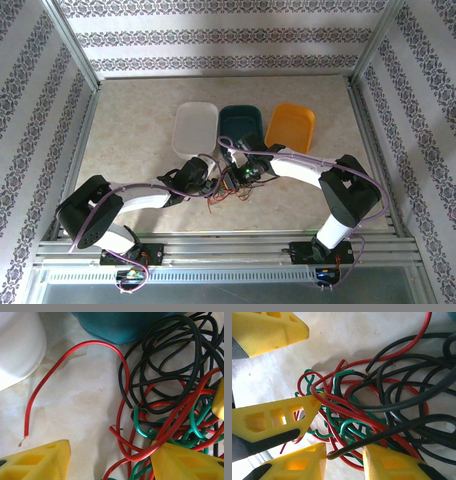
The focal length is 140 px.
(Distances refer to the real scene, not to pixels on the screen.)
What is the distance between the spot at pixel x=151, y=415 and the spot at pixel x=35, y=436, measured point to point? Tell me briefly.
Best guess: 10.1 centimeters.

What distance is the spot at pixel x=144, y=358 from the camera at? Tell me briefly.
Roughly 13.1 centimeters.

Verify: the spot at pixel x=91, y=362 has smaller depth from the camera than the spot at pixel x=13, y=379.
no

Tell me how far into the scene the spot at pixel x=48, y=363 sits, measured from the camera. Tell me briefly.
I'd estimate 13.0 centimeters.

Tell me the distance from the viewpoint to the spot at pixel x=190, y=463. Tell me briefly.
7.2 centimeters or so.

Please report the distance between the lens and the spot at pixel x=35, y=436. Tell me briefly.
About 11.2 centimeters from the camera.

